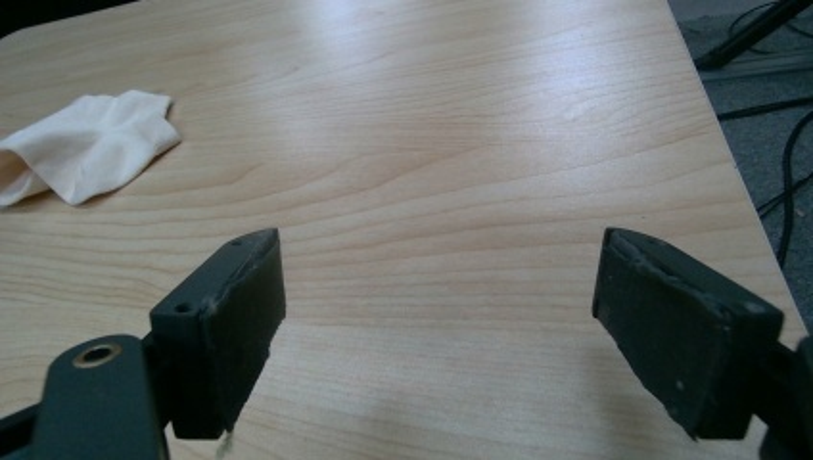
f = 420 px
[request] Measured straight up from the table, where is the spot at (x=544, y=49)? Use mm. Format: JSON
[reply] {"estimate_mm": 0}
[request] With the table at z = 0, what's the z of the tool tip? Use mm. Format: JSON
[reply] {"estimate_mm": 27}
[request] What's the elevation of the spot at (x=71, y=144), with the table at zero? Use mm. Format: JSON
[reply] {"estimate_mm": 19}
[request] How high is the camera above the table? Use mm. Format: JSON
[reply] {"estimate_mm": 115}
